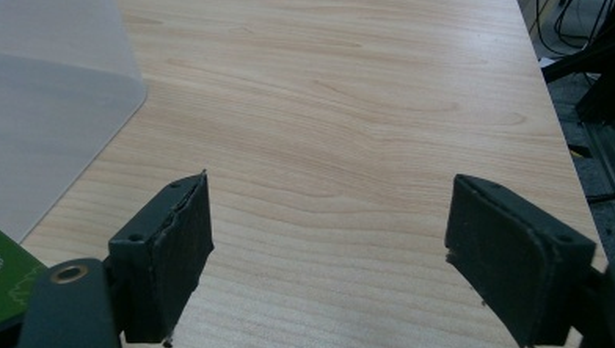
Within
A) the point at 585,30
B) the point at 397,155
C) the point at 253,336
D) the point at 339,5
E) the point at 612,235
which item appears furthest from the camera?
the point at 585,30

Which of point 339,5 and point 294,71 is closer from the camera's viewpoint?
point 294,71

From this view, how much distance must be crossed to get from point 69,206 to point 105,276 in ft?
0.463

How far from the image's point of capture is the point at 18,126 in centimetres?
14.6

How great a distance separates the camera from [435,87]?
0.242 metres

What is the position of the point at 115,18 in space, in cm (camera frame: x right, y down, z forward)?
(-10.8, -8.8, 18.7)

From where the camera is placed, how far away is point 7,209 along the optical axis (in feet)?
0.493

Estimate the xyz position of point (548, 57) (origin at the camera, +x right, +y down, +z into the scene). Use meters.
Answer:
(0.910, -0.442, 1.299)

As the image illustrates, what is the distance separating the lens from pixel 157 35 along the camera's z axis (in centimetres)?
28.4

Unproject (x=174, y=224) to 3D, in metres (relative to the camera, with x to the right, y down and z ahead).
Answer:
(-0.028, 0.011, 0.072)

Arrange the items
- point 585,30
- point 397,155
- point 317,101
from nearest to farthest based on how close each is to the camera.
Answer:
point 397,155 → point 317,101 → point 585,30

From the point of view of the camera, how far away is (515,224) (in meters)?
0.073

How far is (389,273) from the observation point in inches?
6.04

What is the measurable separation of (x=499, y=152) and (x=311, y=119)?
0.114 metres

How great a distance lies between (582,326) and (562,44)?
166.9 centimetres

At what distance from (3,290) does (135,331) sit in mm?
53

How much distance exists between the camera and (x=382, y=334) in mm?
137

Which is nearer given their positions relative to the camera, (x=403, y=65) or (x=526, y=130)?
(x=526, y=130)

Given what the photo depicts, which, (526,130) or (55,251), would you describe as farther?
(526,130)

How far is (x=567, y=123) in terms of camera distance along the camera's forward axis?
109.7 centimetres

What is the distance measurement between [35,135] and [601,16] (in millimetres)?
1621

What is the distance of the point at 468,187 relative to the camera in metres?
0.090
